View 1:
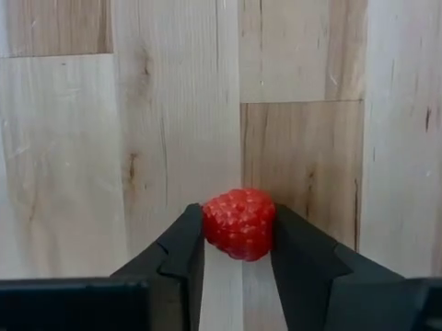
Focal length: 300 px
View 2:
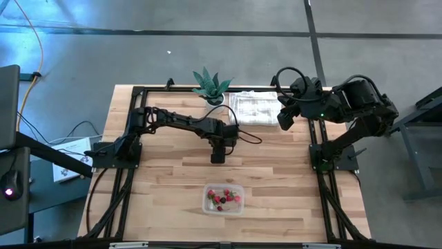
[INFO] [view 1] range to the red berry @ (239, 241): 3.6 in
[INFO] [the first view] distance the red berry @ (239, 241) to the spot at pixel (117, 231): 1.9 in
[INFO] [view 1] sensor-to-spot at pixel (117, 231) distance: 4.3 in
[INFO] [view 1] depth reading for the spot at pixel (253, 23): 4.0 in
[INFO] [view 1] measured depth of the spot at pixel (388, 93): 4.1 in
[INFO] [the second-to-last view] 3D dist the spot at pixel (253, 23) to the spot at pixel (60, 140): 3.1 in
